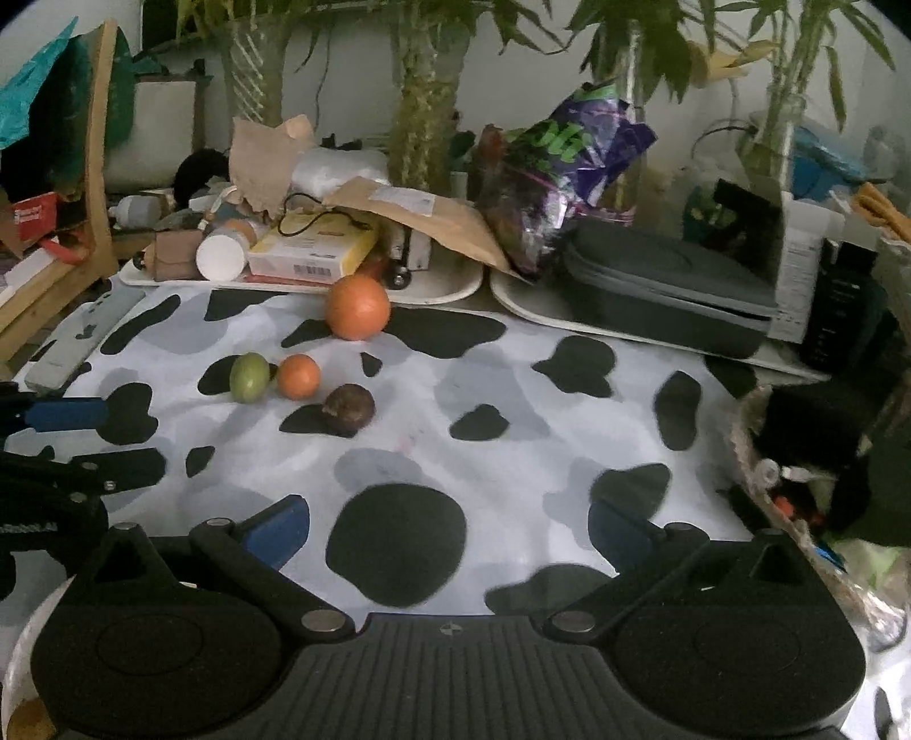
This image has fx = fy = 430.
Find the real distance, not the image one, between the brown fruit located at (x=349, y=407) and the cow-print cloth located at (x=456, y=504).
8.9 cm.

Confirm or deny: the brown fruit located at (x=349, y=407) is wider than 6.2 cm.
No.

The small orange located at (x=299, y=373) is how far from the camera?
26.9 cm.

